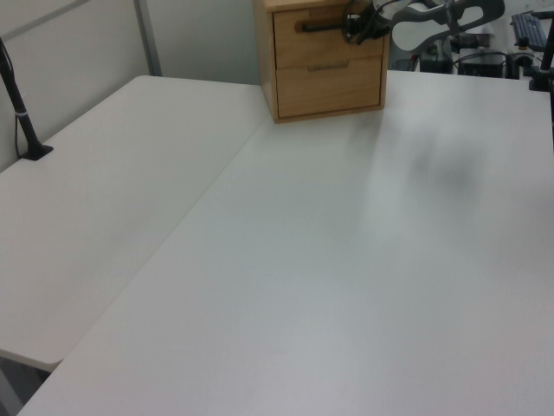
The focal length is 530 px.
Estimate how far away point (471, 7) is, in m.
1.021
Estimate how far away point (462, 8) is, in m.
1.032
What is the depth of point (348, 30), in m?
1.377
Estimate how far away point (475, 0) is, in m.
1.009
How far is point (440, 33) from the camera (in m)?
1.094
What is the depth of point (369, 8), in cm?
129.1
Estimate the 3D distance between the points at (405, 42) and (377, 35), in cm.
27.3
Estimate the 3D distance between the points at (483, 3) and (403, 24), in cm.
17.5
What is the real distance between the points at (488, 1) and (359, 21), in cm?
39.7
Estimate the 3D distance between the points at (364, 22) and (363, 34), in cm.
8.4
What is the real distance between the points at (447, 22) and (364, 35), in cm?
37.7
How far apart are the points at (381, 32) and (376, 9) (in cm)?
14.1
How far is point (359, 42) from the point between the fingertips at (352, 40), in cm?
2.0
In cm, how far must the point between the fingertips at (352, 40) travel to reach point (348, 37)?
3.0
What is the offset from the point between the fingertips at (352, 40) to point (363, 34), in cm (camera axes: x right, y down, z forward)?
2.5, -0.9, -2.2
